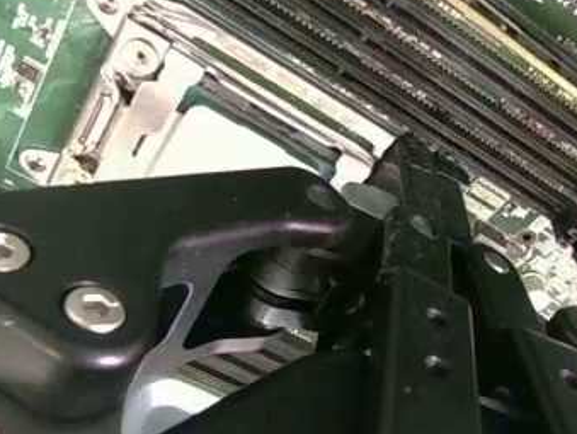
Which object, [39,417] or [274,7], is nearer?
[39,417]

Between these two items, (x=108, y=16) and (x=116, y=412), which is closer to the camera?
(x=116, y=412)

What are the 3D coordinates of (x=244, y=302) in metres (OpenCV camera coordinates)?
(-0.007, 0.013, 0.109)

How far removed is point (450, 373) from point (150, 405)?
181 millimetres

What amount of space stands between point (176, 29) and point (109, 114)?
30mm

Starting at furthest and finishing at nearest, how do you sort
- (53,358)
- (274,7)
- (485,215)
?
1. (485,215)
2. (274,7)
3. (53,358)

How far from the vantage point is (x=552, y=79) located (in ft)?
0.507

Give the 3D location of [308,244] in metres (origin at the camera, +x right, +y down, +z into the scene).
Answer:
(0.003, 0.004, 0.106)

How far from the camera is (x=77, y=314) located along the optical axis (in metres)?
0.071

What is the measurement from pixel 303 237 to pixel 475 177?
88 millimetres

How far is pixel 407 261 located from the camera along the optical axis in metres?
0.105

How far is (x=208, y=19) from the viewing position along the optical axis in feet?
0.529

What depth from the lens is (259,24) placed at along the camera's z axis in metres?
0.157

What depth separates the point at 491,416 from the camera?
0.087m

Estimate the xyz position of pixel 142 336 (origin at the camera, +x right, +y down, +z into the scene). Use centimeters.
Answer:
(-1.5, 1.2, 7.2)

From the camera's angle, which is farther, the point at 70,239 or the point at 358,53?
the point at 358,53

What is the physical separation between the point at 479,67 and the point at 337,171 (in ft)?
0.145

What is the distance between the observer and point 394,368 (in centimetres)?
7.7

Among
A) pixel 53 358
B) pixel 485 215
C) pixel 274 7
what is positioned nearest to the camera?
pixel 53 358

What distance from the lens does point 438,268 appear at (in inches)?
4.22

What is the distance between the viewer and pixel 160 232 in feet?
0.286

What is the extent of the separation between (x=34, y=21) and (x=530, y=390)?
14.4 centimetres

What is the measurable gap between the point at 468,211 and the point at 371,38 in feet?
0.194
